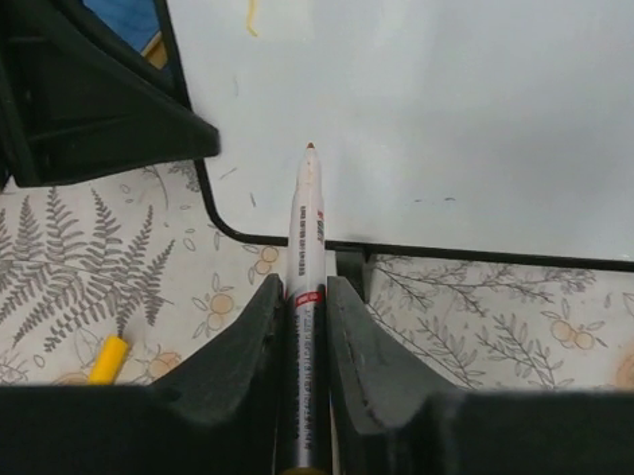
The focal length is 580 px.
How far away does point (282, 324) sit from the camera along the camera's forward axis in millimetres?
116

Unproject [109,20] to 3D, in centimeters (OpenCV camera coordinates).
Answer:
(-13.6, -14.3, 37.5)

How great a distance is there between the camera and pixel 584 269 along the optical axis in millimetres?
280

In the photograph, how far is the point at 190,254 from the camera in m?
0.327

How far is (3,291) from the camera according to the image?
0.345 metres

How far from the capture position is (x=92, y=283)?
0.334 m

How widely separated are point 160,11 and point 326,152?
9.1 cm

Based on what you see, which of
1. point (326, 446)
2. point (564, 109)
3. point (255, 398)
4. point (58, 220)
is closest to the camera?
point (255, 398)

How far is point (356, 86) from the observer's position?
23.5 centimetres

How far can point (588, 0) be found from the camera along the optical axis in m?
0.194

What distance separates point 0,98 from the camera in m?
0.220

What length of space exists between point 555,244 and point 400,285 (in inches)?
3.06

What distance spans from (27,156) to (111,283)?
0.114m

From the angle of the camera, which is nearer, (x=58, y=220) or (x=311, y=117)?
(x=311, y=117)

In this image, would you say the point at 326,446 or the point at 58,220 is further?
the point at 58,220

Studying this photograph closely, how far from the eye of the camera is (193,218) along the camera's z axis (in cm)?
33.4

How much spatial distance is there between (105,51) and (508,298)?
0.216m

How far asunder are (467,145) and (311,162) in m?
0.076

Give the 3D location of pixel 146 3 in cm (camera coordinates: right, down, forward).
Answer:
(-11.0, -15.1, 36.8)

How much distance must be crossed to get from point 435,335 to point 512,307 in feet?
0.128

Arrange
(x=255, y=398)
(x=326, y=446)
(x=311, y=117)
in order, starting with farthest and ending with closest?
1. (x=311, y=117)
2. (x=326, y=446)
3. (x=255, y=398)

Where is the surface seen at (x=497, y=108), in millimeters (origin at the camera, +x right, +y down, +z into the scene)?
(70, -50, 225)

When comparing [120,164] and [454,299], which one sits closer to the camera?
[120,164]
